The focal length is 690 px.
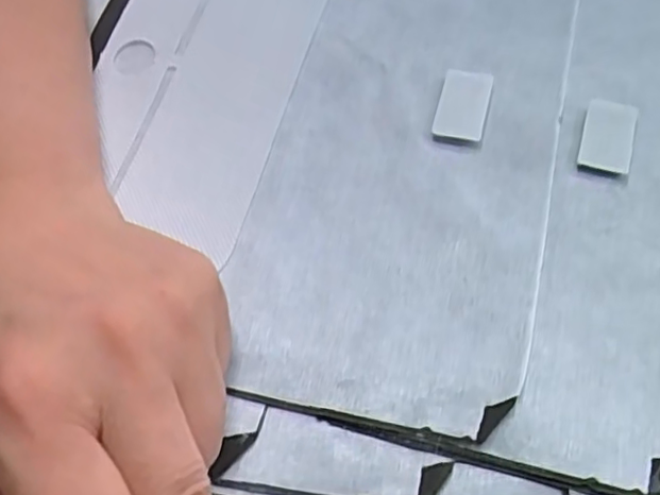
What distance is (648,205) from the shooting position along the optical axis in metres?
0.240

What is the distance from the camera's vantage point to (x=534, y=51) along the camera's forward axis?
29.5cm

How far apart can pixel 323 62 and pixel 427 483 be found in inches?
6.77

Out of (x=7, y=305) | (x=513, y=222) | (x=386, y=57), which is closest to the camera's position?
(x=7, y=305)

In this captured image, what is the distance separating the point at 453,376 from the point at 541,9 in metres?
0.184

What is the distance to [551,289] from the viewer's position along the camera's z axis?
22.5 cm

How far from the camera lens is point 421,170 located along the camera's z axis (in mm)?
250

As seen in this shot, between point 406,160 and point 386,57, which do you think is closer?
point 406,160

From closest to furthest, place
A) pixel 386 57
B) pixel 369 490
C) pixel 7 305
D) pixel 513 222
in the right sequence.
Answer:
pixel 7 305 < pixel 369 490 < pixel 513 222 < pixel 386 57

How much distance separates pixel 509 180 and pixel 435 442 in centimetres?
10.0

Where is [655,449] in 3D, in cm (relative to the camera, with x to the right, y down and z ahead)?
(9.5, 5.9, 19.5)

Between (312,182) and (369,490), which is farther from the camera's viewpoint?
(312,182)

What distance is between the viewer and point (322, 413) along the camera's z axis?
212 mm

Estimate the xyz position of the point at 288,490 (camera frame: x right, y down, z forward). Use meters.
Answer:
(-0.012, 0.071, 0.203)

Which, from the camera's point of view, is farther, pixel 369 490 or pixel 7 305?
pixel 369 490

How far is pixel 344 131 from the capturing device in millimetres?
264

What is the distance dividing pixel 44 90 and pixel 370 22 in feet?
0.445

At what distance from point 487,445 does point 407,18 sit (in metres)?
0.186

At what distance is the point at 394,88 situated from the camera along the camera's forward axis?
0.278 metres

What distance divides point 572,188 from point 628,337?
6.1cm

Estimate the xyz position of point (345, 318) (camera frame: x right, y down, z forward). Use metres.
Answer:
(0.005, 0.023, 0.227)

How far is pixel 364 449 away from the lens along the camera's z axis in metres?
0.206

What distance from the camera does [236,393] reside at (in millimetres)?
217
